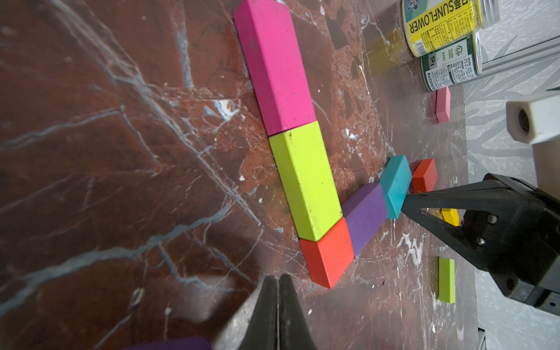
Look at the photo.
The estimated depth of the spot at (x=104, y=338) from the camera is 2.5 in.
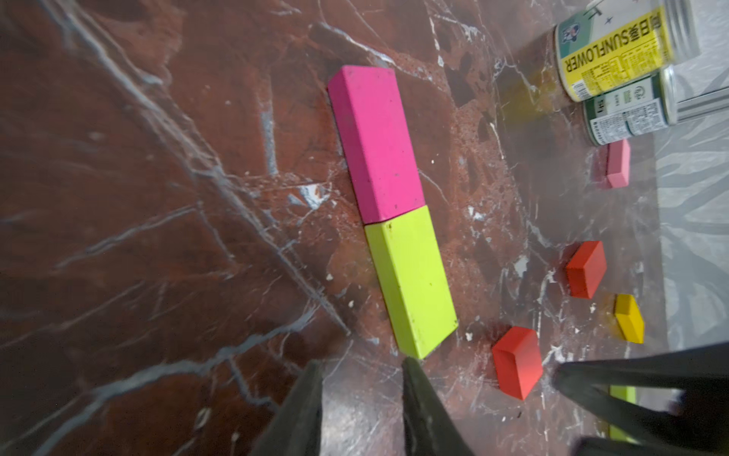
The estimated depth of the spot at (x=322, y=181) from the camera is 4.3 in.
